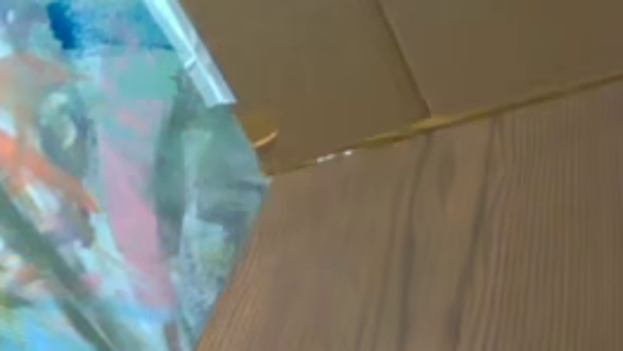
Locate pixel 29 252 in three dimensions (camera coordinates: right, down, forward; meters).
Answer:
(-0.452, 0.123, 1.175)

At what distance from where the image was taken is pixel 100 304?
1195 millimetres

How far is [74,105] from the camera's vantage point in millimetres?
976

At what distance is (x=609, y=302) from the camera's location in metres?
0.549

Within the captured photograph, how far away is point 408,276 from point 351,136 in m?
0.259

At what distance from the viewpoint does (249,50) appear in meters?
0.859

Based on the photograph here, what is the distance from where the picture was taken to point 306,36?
83.2 centimetres

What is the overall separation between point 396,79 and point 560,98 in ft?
0.514

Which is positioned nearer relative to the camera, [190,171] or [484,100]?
[484,100]

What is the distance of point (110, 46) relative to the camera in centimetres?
91.1

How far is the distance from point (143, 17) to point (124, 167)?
0.228 m

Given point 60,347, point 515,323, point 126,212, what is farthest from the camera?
point 60,347

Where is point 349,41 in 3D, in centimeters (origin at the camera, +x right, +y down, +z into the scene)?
(3.5, -13.7, 82.5)

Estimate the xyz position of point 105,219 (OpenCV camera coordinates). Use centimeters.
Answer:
(-30.0, 6.4, 108.5)

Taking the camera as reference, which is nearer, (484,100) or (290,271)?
(290,271)

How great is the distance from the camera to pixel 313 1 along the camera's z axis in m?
0.809

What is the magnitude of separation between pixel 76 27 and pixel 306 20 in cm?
28.8

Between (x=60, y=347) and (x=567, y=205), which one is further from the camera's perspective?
(x=60, y=347)

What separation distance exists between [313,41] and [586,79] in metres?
0.264

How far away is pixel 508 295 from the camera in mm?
597

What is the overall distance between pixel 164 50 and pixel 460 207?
15.41 inches

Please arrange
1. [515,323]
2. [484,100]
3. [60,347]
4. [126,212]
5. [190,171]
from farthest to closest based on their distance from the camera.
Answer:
1. [60,347]
2. [126,212]
3. [190,171]
4. [484,100]
5. [515,323]

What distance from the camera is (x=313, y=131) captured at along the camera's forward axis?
89.9cm
